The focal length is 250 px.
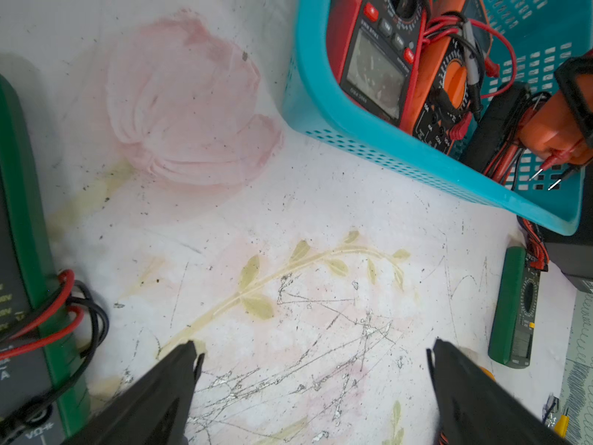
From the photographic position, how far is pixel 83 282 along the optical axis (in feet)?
0.498

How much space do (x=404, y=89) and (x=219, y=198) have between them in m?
0.166

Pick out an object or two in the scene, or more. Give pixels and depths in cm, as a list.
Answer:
- multimeter [541,129]: 20.7 cm

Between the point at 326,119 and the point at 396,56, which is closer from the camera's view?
the point at 326,119

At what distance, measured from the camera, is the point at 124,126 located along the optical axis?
0.516 feet

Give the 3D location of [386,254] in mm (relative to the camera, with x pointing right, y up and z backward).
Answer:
(96, -32, -261)

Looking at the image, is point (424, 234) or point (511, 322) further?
point (511, 322)

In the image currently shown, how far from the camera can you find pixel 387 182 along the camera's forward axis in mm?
259

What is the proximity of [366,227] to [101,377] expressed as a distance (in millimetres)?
220

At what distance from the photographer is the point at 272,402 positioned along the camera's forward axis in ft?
0.678

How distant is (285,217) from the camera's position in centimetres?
20.7

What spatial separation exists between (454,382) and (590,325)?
86.0cm

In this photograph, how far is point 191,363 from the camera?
0.096 metres

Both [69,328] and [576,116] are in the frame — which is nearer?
[69,328]

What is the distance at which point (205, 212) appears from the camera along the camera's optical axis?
0.588 feet

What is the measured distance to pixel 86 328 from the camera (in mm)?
153

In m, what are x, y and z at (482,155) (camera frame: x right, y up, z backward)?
(0.194, 0.066, -0.245)
